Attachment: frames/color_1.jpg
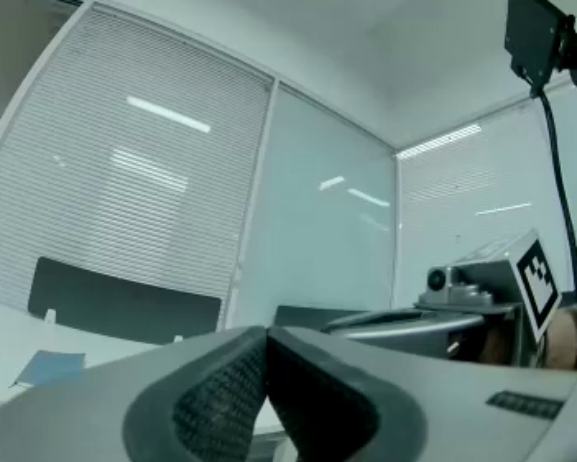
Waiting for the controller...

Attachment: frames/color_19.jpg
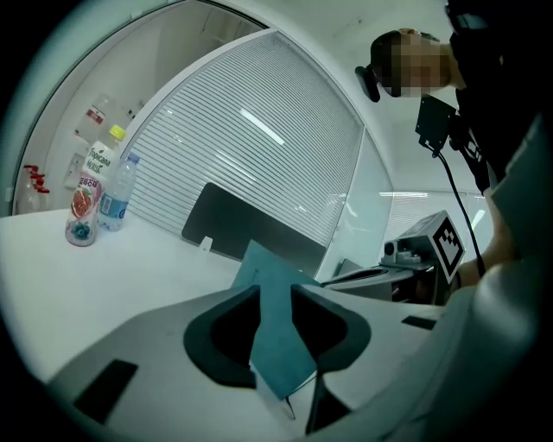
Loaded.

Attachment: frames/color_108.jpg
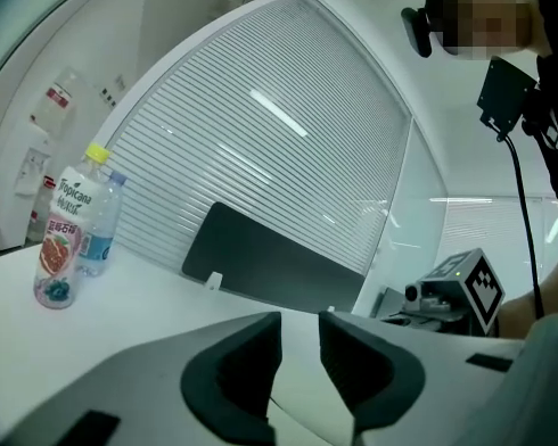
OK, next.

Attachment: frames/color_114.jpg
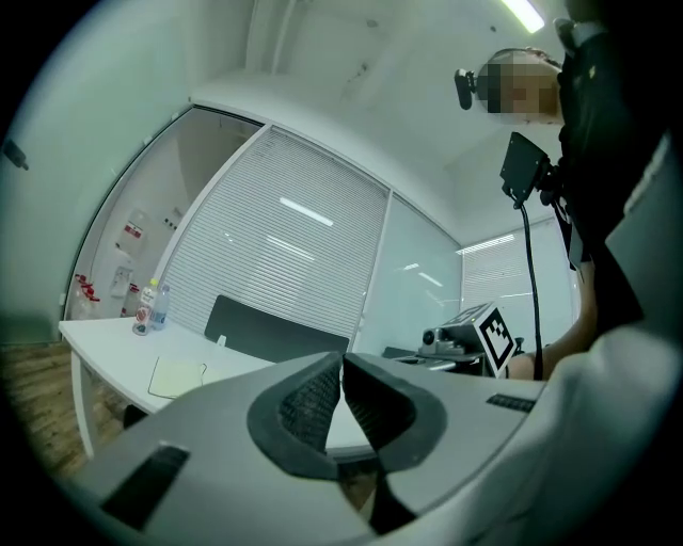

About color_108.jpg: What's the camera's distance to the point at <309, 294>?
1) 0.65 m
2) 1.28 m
1
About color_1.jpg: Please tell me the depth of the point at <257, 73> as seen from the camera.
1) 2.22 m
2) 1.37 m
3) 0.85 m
2
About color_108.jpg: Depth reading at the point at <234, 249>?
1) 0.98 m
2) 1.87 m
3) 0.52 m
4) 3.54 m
3
